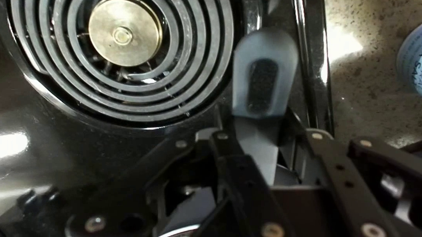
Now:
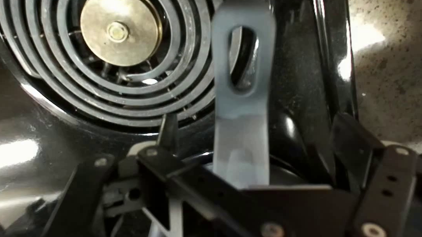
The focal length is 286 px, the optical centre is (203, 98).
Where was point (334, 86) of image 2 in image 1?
[312, 90]
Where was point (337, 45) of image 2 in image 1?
[316, 54]
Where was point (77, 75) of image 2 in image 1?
[82, 73]
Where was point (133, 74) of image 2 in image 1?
[134, 74]
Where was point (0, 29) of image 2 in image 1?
[12, 29]
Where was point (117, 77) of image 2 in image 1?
[118, 75]
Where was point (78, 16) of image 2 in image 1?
[86, 20]
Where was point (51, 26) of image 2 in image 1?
[61, 28]
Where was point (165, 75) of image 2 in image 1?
[162, 76]
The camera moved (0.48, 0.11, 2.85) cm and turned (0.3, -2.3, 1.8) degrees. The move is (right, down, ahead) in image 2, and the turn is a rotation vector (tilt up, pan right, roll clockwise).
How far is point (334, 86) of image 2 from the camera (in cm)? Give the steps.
Same point in image 1: (312, 90)
Lens distortion: small
Without the rotation = (312, 90) rotated by (-0.3, 2.3, -1.8) degrees = (325, 88)
Shift in x = 325 - 334 = -9 px, too small to triangulate
Depth ~ 24.4 cm
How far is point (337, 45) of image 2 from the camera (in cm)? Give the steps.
Same point in image 1: (316, 54)
Lens distortion: small
Without the rotation = (316, 54) rotated by (-0.3, 2.3, -1.8) degrees = (328, 51)
Shift in x = 328 - 337 = -9 px, too small to triangulate
Depth ~ 22.3 cm
